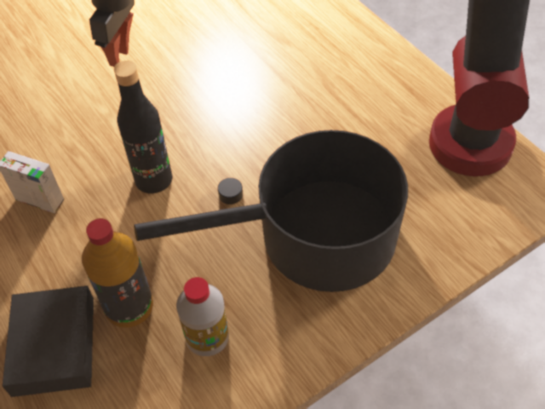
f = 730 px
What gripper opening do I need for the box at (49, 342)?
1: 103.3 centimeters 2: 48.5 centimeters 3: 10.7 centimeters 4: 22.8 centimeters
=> 3
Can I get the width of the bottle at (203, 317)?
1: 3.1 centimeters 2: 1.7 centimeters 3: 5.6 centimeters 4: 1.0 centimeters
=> 3
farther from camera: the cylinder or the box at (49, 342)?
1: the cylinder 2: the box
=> 1
